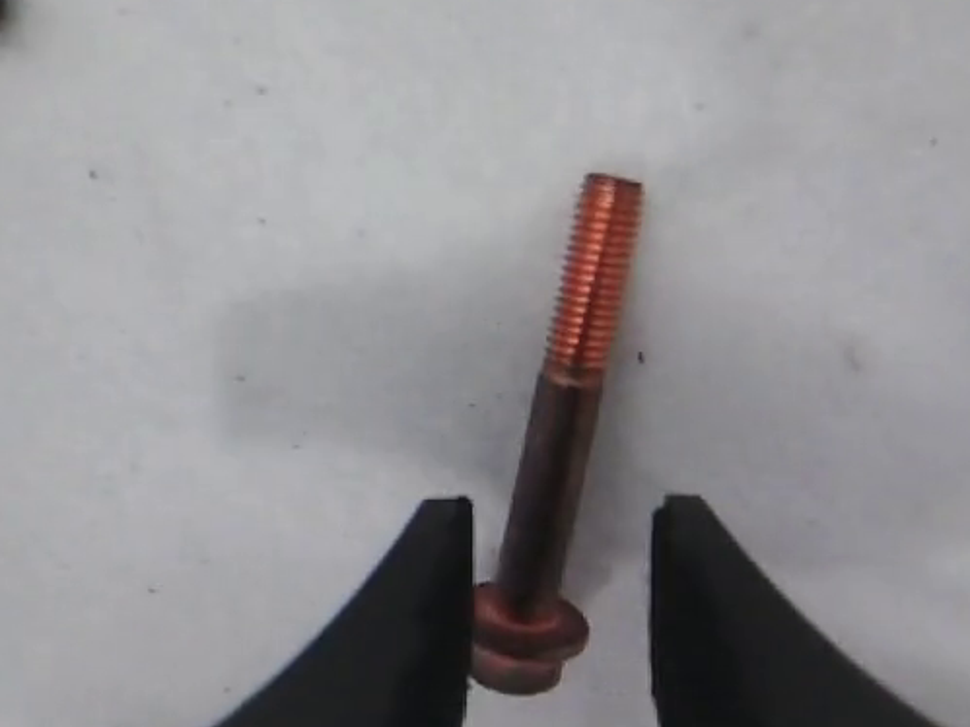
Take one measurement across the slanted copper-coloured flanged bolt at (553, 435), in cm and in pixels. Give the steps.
Physical size ≈ 7.5 cm
Endpoints: (521, 692), (587, 176)
Size in pixels = √((587 − 521)² + (692 − 176)²) = 520 px
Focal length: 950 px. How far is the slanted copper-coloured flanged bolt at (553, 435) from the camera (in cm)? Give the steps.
Distance = focal length × physical size ÷ size in pixels = 950 × 7.5 ÷ 520 = 13.7 cm
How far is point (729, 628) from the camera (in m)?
0.08
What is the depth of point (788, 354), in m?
0.15
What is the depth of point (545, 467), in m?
0.14
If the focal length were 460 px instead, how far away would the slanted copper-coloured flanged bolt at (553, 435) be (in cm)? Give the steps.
Distance = focal length × physical size ÷ size in pixels = 460 × 7.5 ÷ 520 = 6.6 cm
